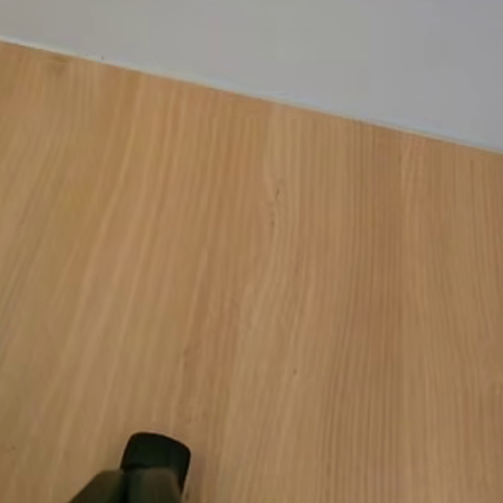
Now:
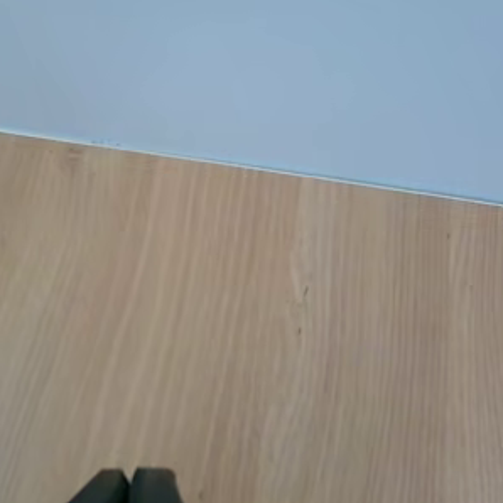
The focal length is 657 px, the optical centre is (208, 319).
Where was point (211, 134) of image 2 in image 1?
[194, 51]
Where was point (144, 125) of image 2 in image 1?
[131, 38]
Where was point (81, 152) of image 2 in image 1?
[67, 62]
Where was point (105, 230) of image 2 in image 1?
[91, 128]
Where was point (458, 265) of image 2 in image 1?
[408, 182]
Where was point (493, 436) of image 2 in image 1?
[442, 317]
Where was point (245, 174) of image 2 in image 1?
[221, 94]
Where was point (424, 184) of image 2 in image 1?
[379, 115]
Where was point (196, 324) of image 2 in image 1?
[178, 213]
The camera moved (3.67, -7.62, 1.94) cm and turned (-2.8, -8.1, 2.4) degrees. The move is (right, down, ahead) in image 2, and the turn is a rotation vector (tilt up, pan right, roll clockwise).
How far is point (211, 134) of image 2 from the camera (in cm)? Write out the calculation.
In image 1: (194, 51)
Lens distortion: small
Without the rotation = (194, 51) rotated by (2.8, 8.1, -2.4) degrees = (276, 10)
Parallax in y = 10 − 134 = -124 px
Pixels from centre = 10 − 319 = -309 px
Depth = (focal length × move down − pixels from centre × move ahead) ÷ parallax = (657 × (-7.62) − (-309) × 1.94) ÷ (-124) = (-5006.34 − (-599.46)) ÷ (-124) = -4406.88 ÷ (-124) = 35.5 cm
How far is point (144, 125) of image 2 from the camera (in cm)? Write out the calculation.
In image 1: (131, 38)
Lens distortion: small
Without the rotation = (131, 38) rotated by (2.8, 8.1, -2.4) degrees = (211, 3)
Parallax in y = 3 − 125 = -122 px
Pixels from centre = 3 − 319 = -316 px
Depth = (focal length × move down − pixels from centre × move ahead) ÷ parallax = (657 × (-7.62) − (-316) × 1.94) ÷ (-122) = (-5006.34 − (-613.04)) ÷ (-122) = -4393.3 ÷ (-122) = 36.0 cm
